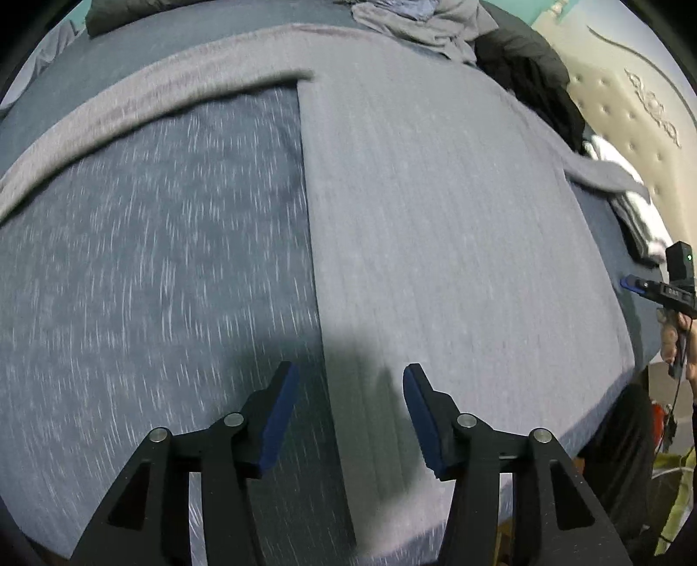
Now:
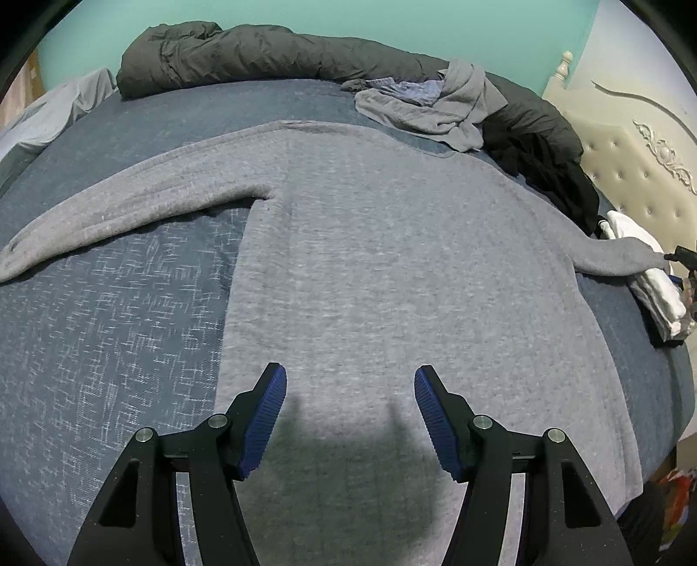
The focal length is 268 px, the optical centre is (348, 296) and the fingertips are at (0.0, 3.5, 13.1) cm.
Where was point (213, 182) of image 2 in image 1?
[247, 69]
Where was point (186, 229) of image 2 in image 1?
[229, 108]
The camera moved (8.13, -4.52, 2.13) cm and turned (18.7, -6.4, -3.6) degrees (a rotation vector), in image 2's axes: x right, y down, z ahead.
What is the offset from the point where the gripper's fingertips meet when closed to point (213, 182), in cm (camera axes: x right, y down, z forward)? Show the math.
Same point in image 1: (247, 69)
Lens distortion: noticeable, but triangulation still works here
Without the rotation = (247, 69) rotated by (-18.7, 6.4, 3.6) degrees = (304, 190)
Shift in x = 304 - 213 = 91 px
Pixels from centre = 304 - 348 = -44 px
Depth = (focal length × move right - pixels from centre × move ahead) / shift = (268 × 8.13 - (-44) × 2.13) / 91 = (2178.84 - (-93.72)) / 91 = 2272.56 / 91 = 25.0 cm
Right of the camera ≈ -15.0 cm
Down from the camera ≈ -12.7 cm
Offset = (right, down, depth) - fingertips = (-15.0, -12.7, 25.0) - (0.0, 3.5, 13.1) = (-15.0, -16.2, 11.9) cm
Between the fingers? no
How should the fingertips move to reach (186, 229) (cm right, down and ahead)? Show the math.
Same point in image 1: (229, 108)
Lens distortion: noticeable, but triangulation still works here
Without the rotation = (229, 108) rotated by (-18.7, 6.4, 3.6) degrees = (285, 217)
Shift in x = 285 - 186 = 99 px
Pixels from centre = 285 - 348 = -63 px
Depth = (focal length × move right - pixels from centre × move ahead) / shift = (268 × 8.13 - (-63) × 2.13) / 99 = (2178.84 - (-134.19)) / 99 = 2313.03 / 99 = 23.4 cm
Right of the camera ≈ -16.7 cm
Down from the camera ≈ -6.9 cm
Offset = (right, down, depth) - fingertips = (-16.7, -6.9, 23.4) - (0.0, 3.5, 13.1) = (-16.7, -10.4, 10.3) cm
Between the fingers? no
